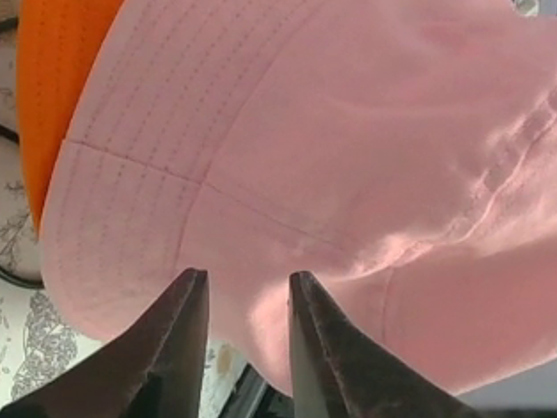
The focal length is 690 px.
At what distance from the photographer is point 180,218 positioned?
0.223 meters

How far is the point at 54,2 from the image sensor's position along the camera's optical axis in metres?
0.226

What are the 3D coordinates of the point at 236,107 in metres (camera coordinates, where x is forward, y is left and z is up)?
(0.219, 0.013, 0.033)

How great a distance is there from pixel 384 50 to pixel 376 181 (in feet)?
0.146

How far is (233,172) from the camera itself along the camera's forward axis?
0.713ft

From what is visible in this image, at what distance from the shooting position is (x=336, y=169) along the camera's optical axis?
0.208m

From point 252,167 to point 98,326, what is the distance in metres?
0.095

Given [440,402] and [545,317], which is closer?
[440,402]

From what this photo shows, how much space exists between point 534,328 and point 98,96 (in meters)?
0.159

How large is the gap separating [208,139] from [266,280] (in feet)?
0.159

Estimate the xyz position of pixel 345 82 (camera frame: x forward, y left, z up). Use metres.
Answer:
(0.215, -0.021, 0.039)

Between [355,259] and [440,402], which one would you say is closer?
[440,402]

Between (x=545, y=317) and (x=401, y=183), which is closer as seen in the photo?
(x=401, y=183)

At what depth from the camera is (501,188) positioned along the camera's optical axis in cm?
19.6

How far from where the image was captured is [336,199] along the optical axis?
207 millimetres

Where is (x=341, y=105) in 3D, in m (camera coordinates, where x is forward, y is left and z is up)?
(0.212, -0.019, 0.032)

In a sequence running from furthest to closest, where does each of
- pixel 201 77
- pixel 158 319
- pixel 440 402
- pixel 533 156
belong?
pixel 201 77, pixel 533 156, pixel 158 319, pixel 440 402

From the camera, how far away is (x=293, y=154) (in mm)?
213

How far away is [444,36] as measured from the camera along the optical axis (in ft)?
0.716

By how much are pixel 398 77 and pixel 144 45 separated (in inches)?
3.14

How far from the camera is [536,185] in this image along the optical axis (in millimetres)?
202

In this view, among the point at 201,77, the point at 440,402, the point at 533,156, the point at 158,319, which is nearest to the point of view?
the point at 440,402

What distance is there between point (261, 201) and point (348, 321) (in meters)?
0.106
